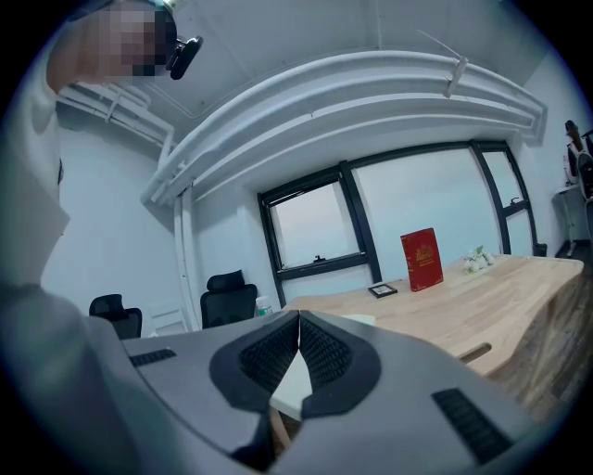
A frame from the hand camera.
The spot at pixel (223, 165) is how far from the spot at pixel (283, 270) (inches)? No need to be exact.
45 inches
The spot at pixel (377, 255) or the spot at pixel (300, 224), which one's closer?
The spot at pixel (377, 255)
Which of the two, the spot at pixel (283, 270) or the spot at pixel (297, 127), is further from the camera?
The spot at pixel (283, 270)
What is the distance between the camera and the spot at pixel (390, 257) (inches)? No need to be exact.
42 inches
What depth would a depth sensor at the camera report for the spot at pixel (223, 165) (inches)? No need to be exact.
44 inches
